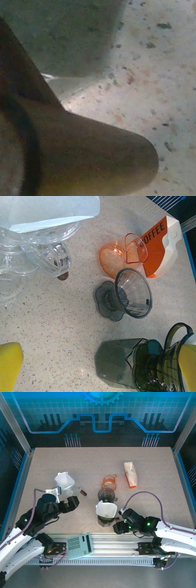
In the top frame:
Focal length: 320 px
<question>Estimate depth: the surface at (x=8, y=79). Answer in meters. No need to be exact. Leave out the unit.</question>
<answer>0.06</answer>
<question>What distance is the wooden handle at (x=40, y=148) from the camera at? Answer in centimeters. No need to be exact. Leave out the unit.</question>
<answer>4</answer>
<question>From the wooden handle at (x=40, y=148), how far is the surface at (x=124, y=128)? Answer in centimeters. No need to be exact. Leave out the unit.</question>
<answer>9</answer>
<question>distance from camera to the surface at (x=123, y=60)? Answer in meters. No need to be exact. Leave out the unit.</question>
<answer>0.13</answer>
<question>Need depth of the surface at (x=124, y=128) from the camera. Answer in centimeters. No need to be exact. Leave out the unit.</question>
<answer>13</answer>
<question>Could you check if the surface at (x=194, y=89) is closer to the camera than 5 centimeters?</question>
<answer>No</answer>
